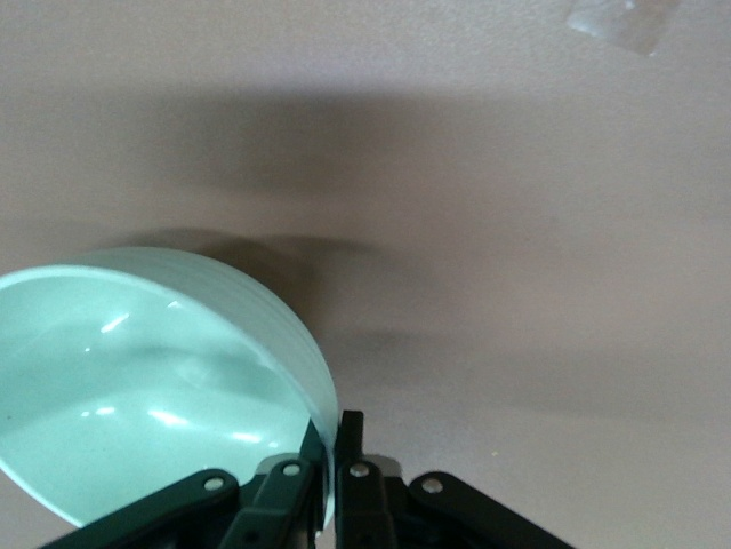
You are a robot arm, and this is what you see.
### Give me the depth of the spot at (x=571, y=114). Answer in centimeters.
Depth: 14.6 centimeters.

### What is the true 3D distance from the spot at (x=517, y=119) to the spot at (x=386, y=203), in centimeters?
Looks like 5.3 centimeters.

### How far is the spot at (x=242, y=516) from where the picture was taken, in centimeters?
About 9.2 centimeters from the camera.

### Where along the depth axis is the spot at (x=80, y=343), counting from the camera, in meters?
Estimated at 0.172 meters.

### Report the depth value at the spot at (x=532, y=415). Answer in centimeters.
Its depth is about 20.5 centimeters.

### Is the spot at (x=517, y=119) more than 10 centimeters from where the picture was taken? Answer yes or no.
yes

